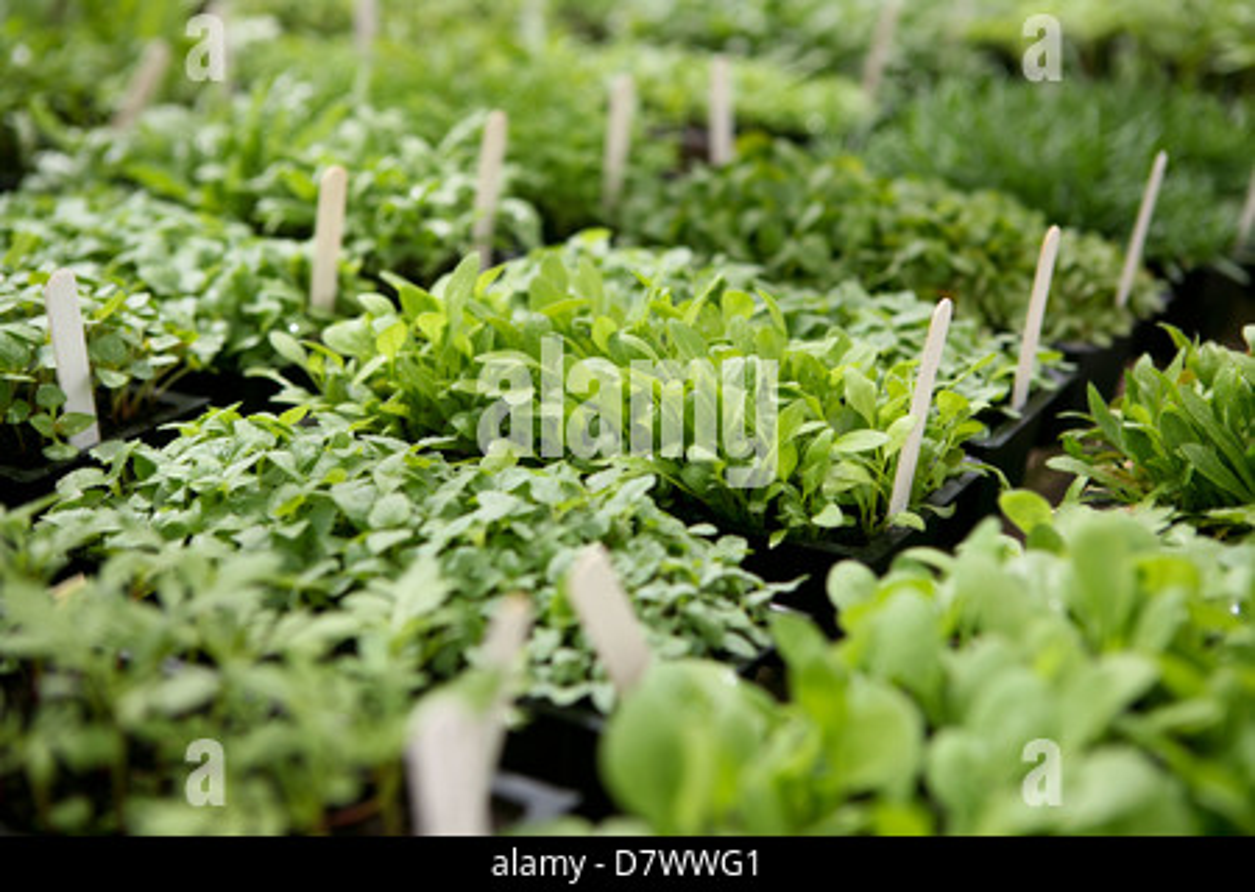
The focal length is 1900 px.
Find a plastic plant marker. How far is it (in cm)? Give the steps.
Location: (921, 408)
Edge pixels: (893, 517), (946, 299)
Span in pixels = sqrt((946 - 893)**2 + (517 - 299)**2) = 224 px
Actual span ~ 10.0 cm
Distance from the camera = focal length * actual span / span in pixels = 1900 * 10.0 / 224 = 84.8 cm
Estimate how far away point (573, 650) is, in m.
0.738
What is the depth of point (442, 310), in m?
0.935
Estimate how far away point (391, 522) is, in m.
0.778
